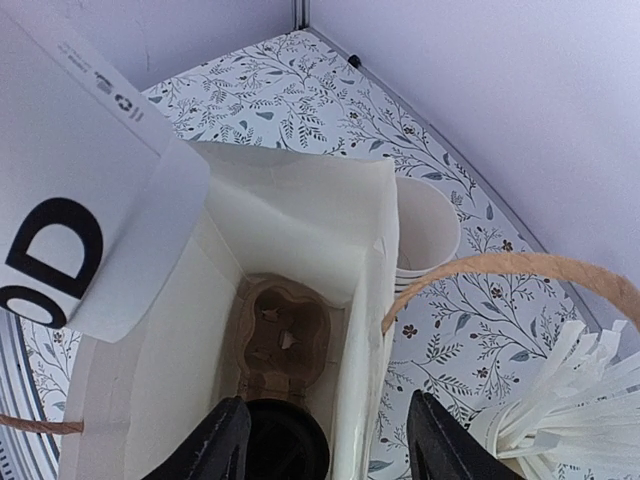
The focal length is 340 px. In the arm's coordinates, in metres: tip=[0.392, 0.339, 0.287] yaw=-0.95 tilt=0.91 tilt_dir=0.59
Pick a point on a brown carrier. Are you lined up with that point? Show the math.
Brown carrier: pixel (285, 340)
Spot straight below the gripper: (315, 403)
Error right in the picture ≈ -0.031 m
Error up in the picture ≈ 0.067 m
Picture right, in the arm's axes = (cos(yaw), sin(yaw)) = (cos(-0.95), sin(-0.95)) = (0.582, -0.813)
Picture up, in the arm's axes = (-sin(yaw), cos(yaw)) = (0.813, 0.582)
Move = error right × picture right + error up × picture up = -0.031 × (0.582, -0.813) + 0.067 × (0.813, 0.582) = (0.036, 0.064) m
New position = tip + move = (0.392, 0.339) + (0.036, 0.064) = (0.428, 0.403) m
Length of the move = √(0.036² + 0.064²) = 0.073 m
Lined up (within 0.02 m)? 0.073 ≥ 0.02, so no
